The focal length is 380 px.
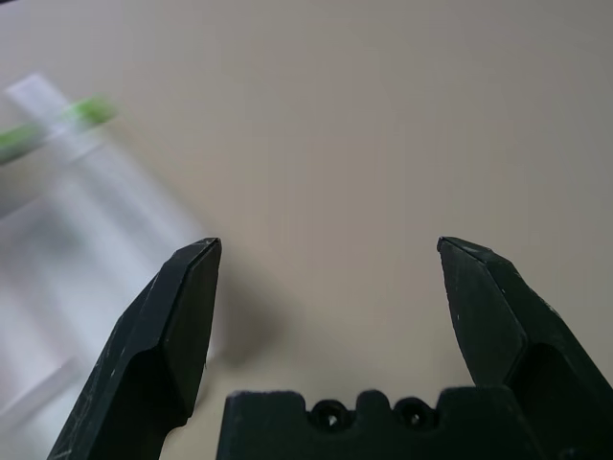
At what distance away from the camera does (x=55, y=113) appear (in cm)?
36.1

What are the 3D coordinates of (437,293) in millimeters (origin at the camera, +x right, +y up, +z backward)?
(83, -38, -227)

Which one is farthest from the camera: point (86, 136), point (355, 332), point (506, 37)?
point (506, 37)

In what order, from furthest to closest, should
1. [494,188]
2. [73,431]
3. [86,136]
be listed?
[86,136] > [494,188] > [73,431]

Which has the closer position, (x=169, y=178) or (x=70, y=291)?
(x=70, y=291)

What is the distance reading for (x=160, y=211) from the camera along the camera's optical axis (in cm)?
27.5

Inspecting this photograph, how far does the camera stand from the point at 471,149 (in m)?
0.304

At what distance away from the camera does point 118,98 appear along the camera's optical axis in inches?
14.75

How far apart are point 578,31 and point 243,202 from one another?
0.433 m

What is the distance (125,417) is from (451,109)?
349 mm

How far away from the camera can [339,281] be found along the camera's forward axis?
0.236m

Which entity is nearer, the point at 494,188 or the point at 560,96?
the point at 494,188

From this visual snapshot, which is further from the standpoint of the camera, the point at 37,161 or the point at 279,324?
the point at 37,161

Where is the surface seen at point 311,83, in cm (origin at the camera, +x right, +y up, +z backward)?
(1.1, 14.5, -37.4)

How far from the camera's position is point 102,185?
29.4 cm

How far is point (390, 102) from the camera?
1.147 ft

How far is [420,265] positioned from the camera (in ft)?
0.787

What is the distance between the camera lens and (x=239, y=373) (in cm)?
20.4

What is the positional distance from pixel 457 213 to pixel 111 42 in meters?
0.436

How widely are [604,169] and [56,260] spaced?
15.83 inches

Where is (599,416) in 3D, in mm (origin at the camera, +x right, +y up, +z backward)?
(51, -32, -63)

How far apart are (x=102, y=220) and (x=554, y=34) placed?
1.639ft

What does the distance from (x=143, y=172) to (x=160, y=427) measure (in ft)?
0.845
